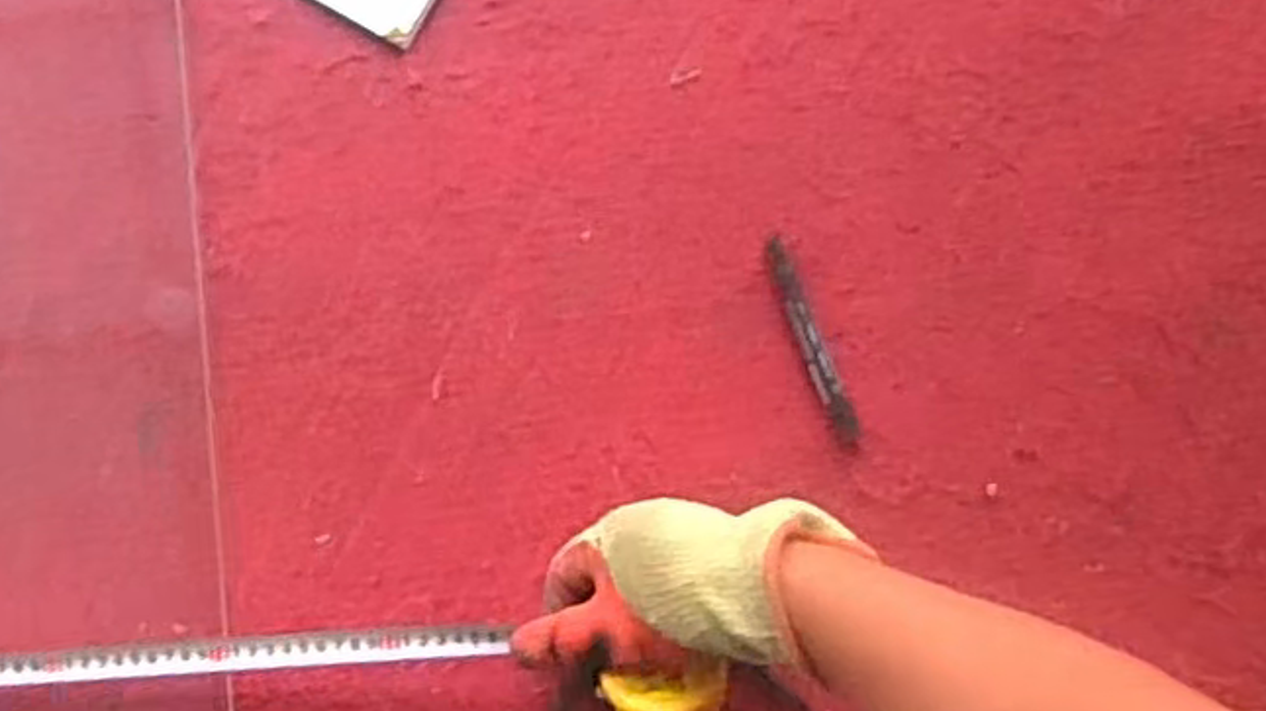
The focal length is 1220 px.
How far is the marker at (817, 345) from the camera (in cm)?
73.9
